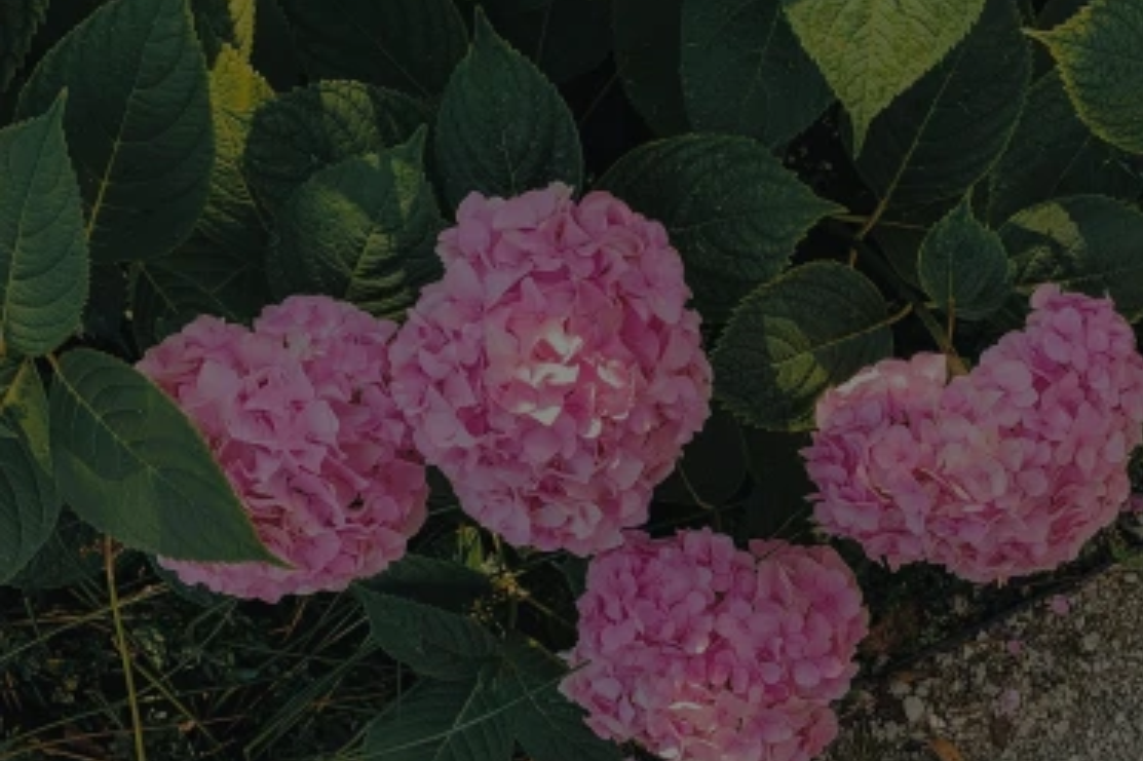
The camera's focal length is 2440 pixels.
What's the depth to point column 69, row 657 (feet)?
Close to 5.7 feet.
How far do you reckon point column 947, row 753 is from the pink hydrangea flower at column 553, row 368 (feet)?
Just about 2.4 feet.
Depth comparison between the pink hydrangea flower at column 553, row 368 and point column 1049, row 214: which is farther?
It would be point column 1049, row 214.
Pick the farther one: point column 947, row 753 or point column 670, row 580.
It's point column 947, row 753.
